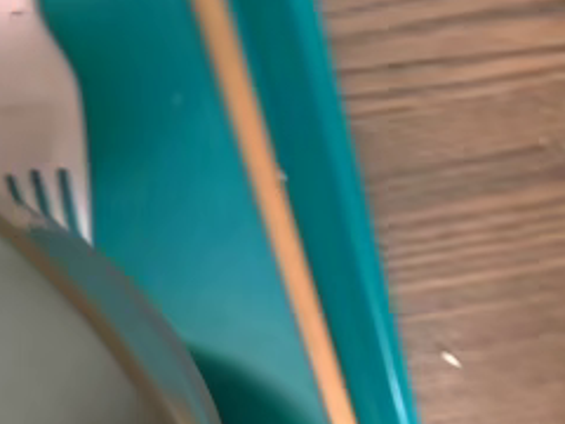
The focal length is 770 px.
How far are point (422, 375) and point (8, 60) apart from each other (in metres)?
0.14

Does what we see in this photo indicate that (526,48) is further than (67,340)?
Yes

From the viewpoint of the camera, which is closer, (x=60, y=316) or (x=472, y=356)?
(x=60, y=316)

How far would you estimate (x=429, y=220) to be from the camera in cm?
20.3

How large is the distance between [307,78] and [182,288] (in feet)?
0.21

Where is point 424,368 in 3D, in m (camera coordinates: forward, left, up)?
(0.216, -0.040, -0.044)

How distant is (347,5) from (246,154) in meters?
0.04

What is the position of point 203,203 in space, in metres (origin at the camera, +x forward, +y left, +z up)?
(0.192, 0.020, 0.002)

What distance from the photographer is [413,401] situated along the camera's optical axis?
218 mm

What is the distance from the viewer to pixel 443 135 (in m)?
0.20

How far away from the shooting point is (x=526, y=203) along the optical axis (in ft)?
0.67

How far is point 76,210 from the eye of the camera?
0.18 m

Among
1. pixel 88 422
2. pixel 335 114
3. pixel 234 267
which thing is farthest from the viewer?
pixel 234 267

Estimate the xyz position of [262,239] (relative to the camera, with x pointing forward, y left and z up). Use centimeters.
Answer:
(19.6, 0.5, -0.7)

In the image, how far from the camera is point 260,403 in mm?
209

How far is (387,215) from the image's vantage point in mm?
202

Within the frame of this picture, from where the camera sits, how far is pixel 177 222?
0.19 metres

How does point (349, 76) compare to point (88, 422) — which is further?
point (349, 76)

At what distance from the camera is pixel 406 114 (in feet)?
0.64

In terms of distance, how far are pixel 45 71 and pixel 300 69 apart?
0.185 feet

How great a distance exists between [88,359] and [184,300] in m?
0.08

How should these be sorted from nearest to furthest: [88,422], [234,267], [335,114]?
[88,422] → [335,114] → [234,267]
